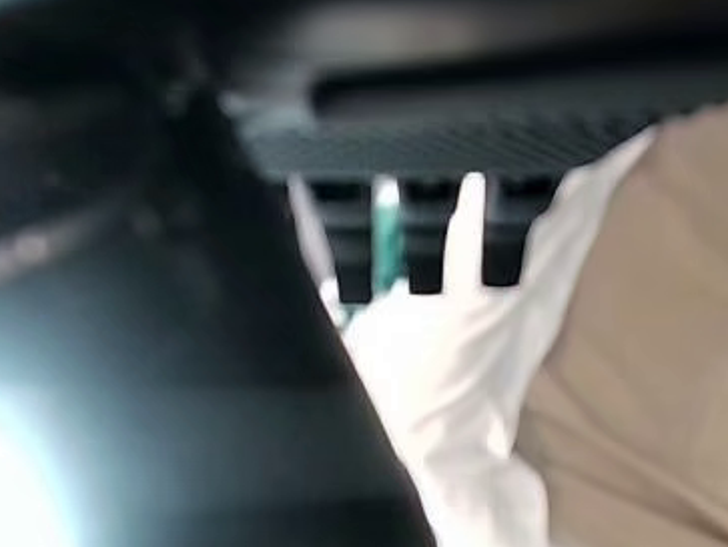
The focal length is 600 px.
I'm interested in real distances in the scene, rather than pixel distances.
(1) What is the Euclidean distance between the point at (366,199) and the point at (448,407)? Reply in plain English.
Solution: The segment joining the point at (366,199) and the point at (448,407) has a length of 47.0 centimetres.
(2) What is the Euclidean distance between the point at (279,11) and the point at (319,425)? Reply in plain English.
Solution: The segment joining the point at (279,11) and the point at (319,425) has a length of 6.3 centimetres.
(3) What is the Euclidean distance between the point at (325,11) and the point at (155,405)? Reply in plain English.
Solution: The segment joining the point at (325,11) and the point at (155,405) has a length of 6.4 centimetres.
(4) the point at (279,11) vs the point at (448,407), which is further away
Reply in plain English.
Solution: Of the point at (279,11) and the point at (448,407), the more distant from the viewpoint is the point at (448,407).
